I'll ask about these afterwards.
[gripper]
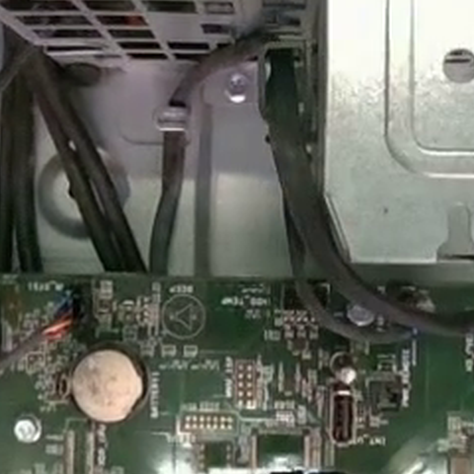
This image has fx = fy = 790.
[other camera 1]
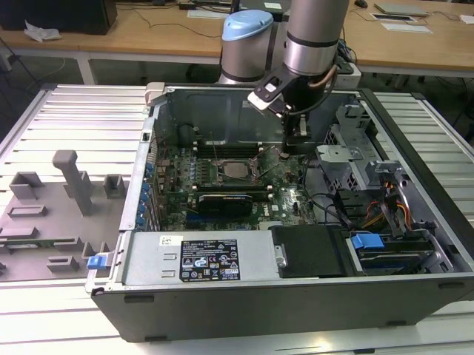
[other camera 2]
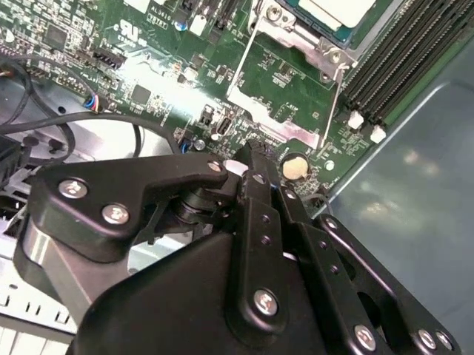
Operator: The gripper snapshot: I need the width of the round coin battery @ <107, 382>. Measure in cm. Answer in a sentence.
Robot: The breadth of the round coin battery @ <107, 382> is about 2.1 cm.
